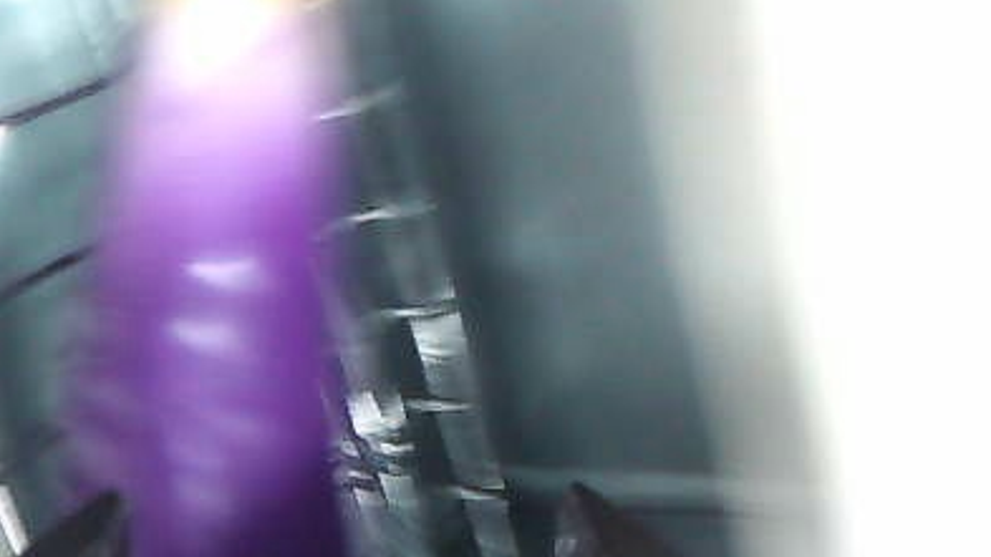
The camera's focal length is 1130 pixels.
The horizontal offset in the image from the tool tip to the eggplant near (x=223, y=487) is 16 mm to the left.
The fingertips would come level with the eggplant near (x=223, y=487) after a forward move of 19 mm.
